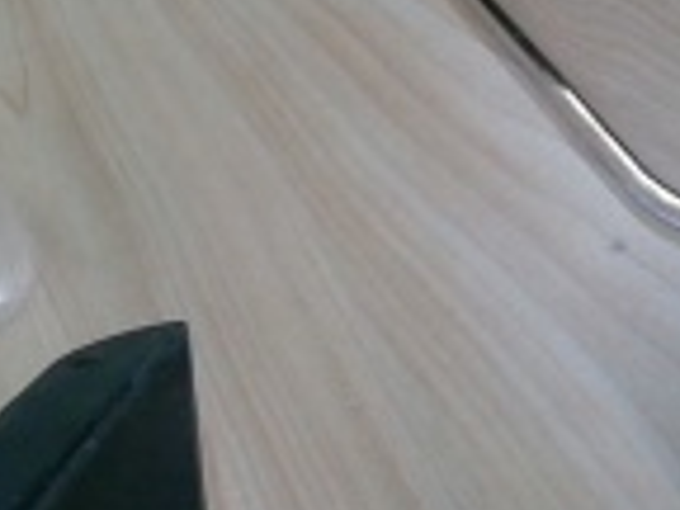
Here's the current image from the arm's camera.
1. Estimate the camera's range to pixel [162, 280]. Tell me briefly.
26 cm, roughly.
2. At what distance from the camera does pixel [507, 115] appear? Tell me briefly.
Looks like 28 cm.
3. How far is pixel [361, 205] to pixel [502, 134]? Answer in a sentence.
It's about 4 cm.
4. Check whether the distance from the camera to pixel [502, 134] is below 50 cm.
Yes
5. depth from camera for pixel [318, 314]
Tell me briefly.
About 25 cm.
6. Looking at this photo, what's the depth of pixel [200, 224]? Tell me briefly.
27 cm or so.
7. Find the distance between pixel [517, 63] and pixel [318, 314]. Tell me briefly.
approx 9 cm
